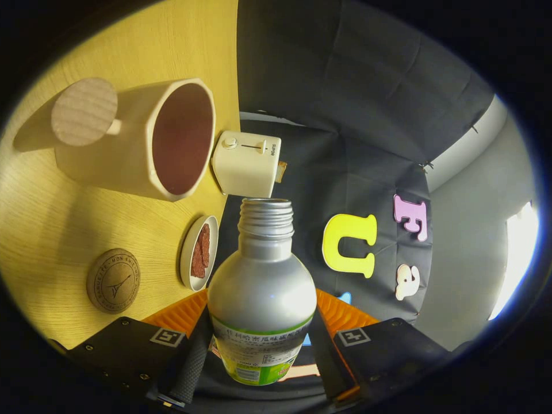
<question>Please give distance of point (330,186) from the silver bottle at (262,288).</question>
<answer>77.7cm</answer>
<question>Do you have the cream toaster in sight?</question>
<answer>yes</answer>
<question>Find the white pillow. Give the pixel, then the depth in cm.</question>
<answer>not in this picture</answer>
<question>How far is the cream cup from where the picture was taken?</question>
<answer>5.1cm</answer>
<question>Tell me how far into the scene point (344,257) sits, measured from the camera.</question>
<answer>70.0cm</answer>
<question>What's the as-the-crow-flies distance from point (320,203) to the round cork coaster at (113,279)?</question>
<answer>73.7cm</answer>
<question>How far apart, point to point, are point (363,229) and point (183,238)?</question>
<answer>71.3cm</answer>
